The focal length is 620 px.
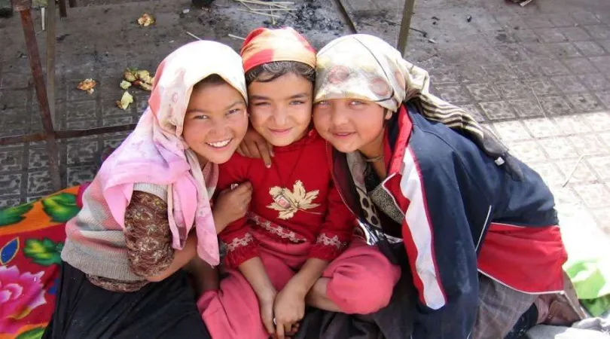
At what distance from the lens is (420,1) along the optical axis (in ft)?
17.1

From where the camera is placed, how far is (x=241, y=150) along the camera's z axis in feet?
7.50

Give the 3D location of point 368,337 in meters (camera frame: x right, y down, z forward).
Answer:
(0.24, 0.63, 2.32)

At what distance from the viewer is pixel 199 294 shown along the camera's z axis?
250cm

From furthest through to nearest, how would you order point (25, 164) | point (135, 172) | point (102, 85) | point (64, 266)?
point (102, 85)
point (25, 164)
point (64, 266)
point (135, 172)

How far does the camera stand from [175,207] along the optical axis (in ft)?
6.94

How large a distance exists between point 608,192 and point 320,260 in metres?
1.89

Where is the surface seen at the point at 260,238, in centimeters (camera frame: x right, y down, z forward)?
(-18, 28, 254)

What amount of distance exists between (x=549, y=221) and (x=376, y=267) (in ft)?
2.17

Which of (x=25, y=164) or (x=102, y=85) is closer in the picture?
(x=25, y=164)

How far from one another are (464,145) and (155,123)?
1051mm

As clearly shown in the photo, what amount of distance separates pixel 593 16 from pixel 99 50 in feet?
12.7

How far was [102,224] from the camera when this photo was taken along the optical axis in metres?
2.22

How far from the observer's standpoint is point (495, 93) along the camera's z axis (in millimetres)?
4160

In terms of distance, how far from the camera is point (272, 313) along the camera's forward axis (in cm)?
235

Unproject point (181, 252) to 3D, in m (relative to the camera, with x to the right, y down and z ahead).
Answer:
(-0.46, 0.31, 2.30)

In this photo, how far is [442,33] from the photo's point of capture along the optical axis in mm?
4805

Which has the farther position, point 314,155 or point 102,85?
point 102,85

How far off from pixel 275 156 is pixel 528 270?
102 centimetres

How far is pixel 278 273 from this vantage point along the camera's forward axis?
251 centimetres

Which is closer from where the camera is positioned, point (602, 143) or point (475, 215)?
point (475, 215)

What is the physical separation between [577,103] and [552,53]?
2.17 ft

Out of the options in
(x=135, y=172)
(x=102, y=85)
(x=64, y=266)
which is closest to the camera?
(x=135, y=172)
